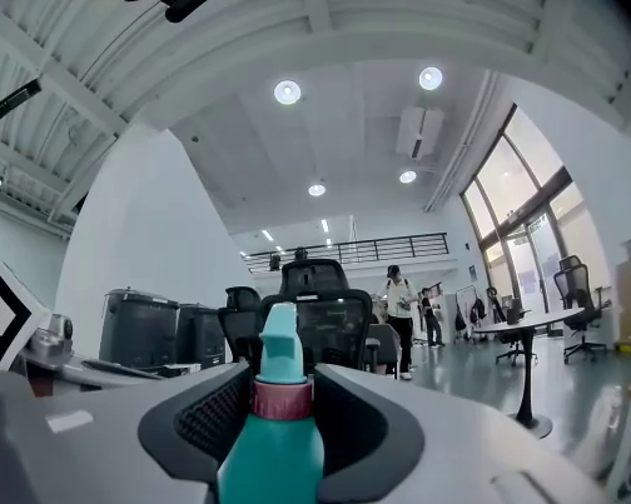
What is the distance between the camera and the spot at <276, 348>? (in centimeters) 8.8 centimeters
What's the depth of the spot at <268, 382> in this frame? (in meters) 0.081 meters
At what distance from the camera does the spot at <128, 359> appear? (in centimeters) 77.0 centimeters
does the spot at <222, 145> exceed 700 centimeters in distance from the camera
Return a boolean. false
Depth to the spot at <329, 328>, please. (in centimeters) 79.3 centimeters
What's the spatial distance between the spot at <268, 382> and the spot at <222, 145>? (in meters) 5.784 meters
